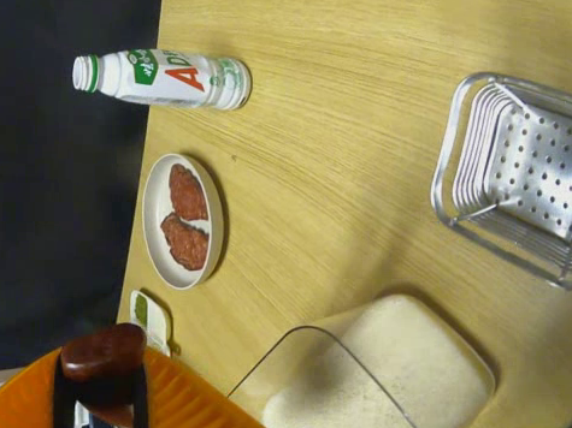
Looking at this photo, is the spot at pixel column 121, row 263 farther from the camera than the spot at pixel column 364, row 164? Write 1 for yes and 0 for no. 1
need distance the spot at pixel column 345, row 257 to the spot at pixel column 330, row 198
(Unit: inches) around 2.4 inches
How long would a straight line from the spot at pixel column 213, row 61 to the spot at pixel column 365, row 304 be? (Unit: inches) around 12.3 inches
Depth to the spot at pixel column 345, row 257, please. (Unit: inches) around 13.9 inches
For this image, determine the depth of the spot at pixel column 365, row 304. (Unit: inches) around 13.2 inches
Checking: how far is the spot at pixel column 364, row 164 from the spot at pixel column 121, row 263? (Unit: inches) around 26.5 inches
